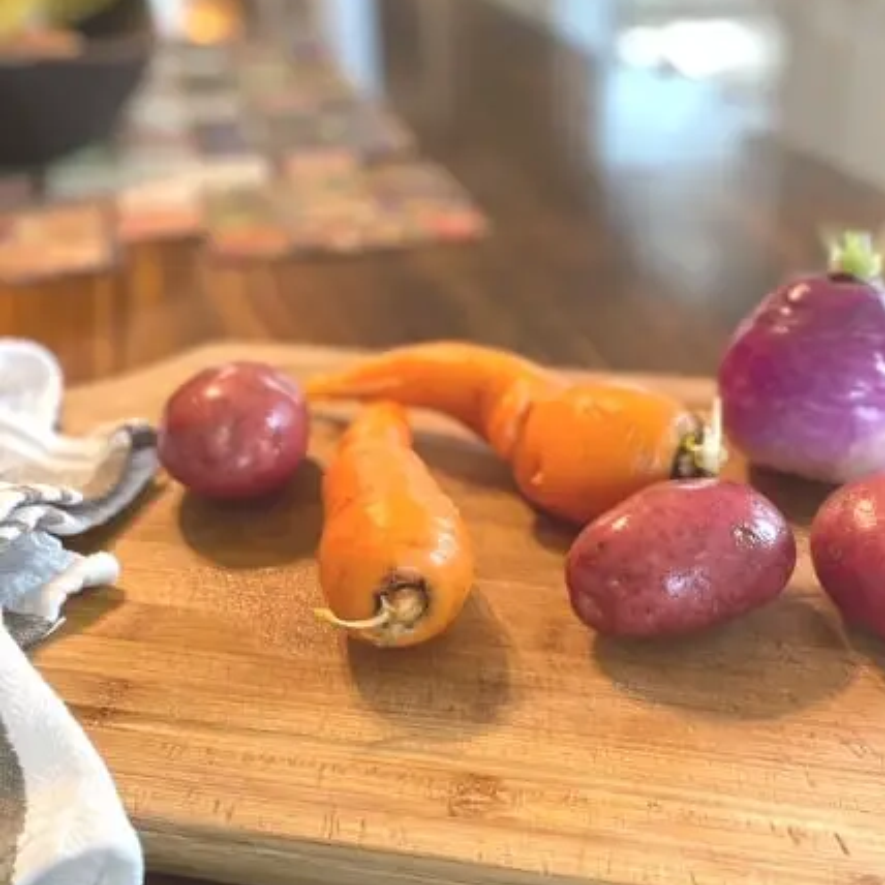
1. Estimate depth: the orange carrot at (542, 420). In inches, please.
23.5in
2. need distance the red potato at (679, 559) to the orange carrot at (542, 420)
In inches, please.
3.5in
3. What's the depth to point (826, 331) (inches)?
23.3in
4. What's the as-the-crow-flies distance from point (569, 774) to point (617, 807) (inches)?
0.7in
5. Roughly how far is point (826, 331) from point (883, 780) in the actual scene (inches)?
5.9in
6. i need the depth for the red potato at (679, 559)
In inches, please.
20.8in
